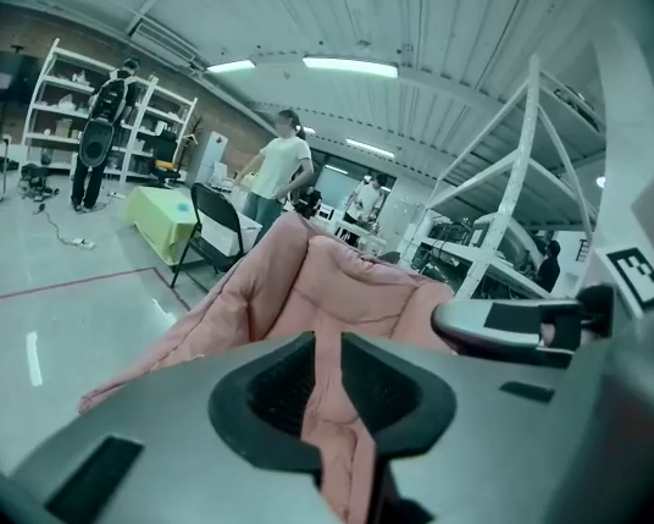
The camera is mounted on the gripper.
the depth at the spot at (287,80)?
2.485 meters
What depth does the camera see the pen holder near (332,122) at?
Not in this picture
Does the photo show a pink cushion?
Yes
